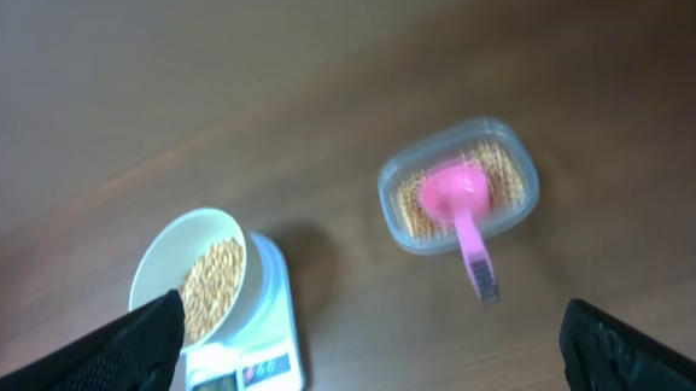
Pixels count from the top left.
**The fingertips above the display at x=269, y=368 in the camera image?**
yes

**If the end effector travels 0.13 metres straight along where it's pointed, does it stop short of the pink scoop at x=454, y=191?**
yes

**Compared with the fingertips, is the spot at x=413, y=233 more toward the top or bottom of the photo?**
top

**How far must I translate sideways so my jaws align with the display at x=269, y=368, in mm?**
121 millimetres to the left

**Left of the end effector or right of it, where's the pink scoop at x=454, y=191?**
right

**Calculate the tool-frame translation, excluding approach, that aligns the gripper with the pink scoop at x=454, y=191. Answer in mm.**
83 millimetres to the right / 119 millimetres down

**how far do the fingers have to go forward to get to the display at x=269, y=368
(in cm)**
24.2 centimetres

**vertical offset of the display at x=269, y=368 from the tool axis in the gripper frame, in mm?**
320 millimetres down

